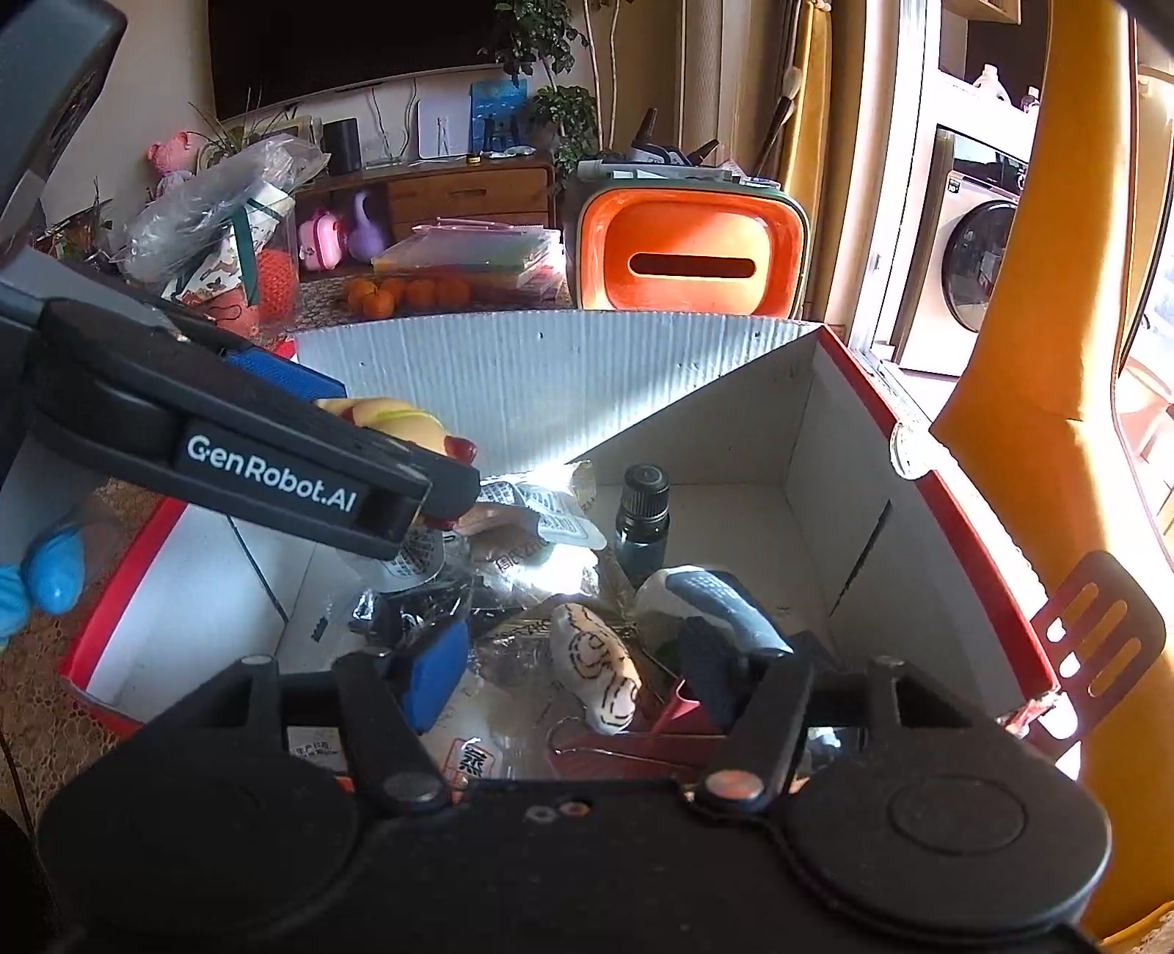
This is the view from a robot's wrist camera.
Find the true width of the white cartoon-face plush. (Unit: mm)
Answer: 26 mm.
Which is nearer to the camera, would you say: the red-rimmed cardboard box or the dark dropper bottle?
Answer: The red-rimmed cardboard box.
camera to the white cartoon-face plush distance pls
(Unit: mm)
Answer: 175 mm.
